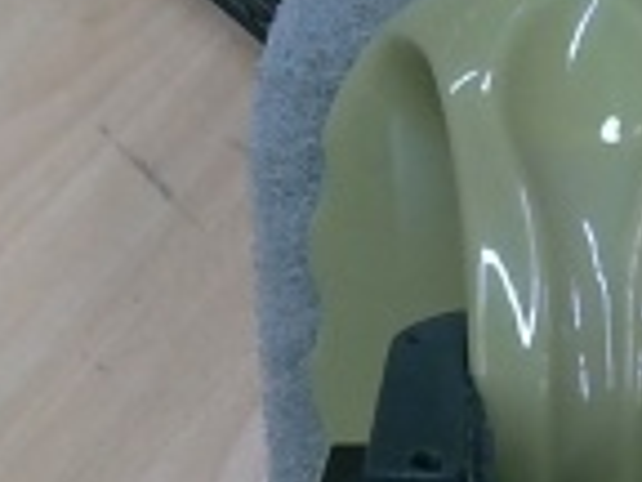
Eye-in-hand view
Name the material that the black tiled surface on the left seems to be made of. It's light wood, not black tile.
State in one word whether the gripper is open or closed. Open
Where along the depth axis is the spot at (514, 78), counting from the camera, in cm? Digits only. 9.0
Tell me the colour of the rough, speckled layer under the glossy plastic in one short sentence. The rough layer is grey.
Looking at this photo, what's the depth of the scrubber at pixel (577, 283), in cm? Digits only. 8.6
